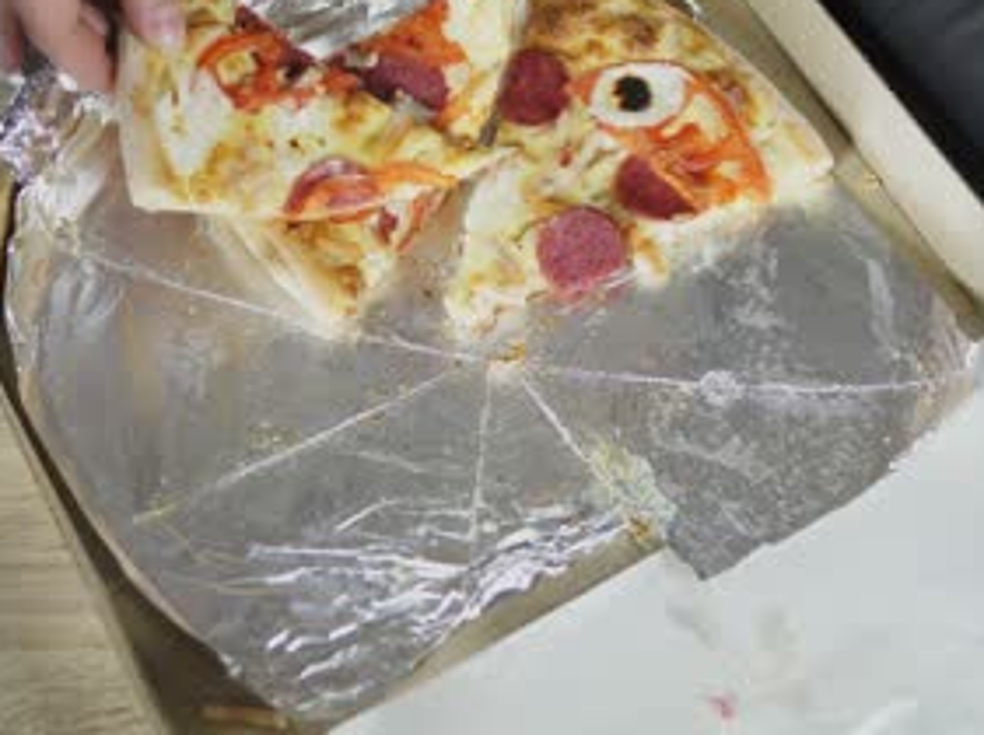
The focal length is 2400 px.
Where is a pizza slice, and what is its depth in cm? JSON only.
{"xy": [618, 152], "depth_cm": 83.9}
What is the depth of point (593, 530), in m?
0.742
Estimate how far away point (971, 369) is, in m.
0.774
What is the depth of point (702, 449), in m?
0.765
